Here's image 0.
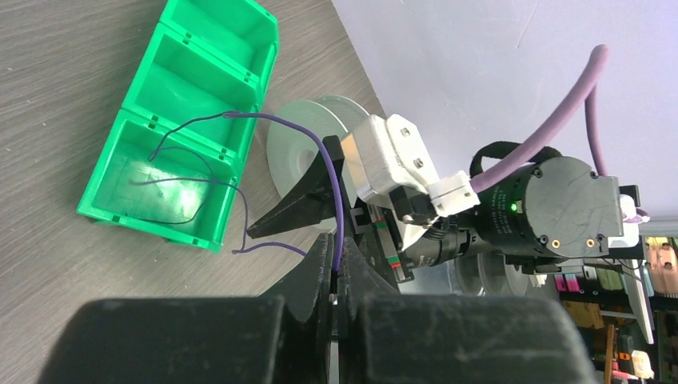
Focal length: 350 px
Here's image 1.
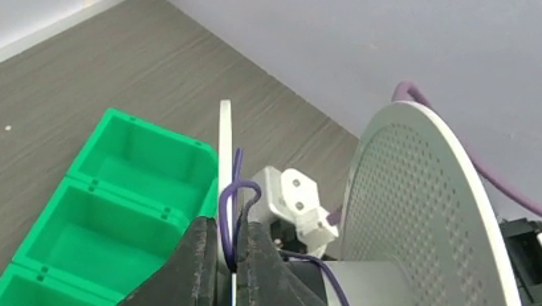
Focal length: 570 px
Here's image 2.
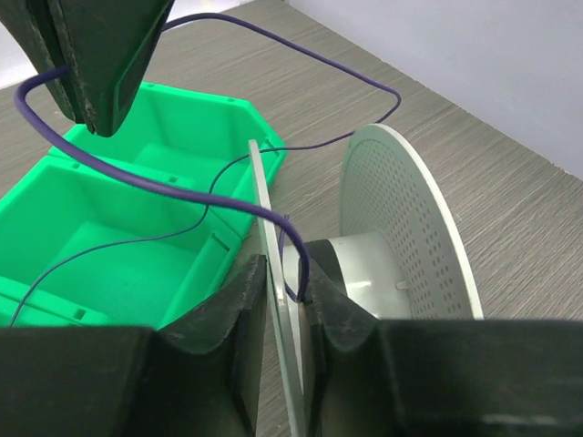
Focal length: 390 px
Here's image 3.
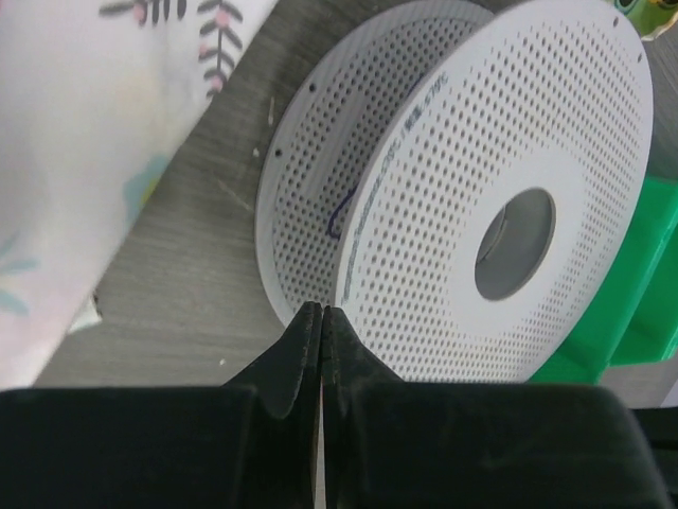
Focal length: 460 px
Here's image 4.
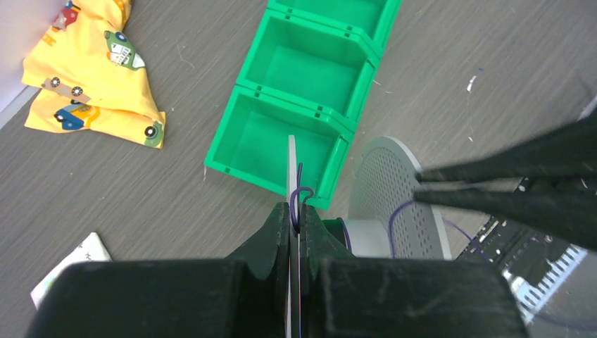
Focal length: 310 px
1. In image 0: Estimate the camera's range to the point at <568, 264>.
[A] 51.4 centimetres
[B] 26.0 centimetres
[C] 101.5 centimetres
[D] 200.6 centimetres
B
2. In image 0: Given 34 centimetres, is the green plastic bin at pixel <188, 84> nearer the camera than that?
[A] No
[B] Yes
A
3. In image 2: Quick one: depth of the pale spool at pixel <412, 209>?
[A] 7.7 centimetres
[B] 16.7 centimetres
B
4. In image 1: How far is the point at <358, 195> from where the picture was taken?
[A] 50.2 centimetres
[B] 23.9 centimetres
B
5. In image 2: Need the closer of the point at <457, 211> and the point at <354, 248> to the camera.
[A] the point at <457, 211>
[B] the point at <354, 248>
B
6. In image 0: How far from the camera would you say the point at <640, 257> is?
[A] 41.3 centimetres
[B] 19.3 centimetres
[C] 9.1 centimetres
A
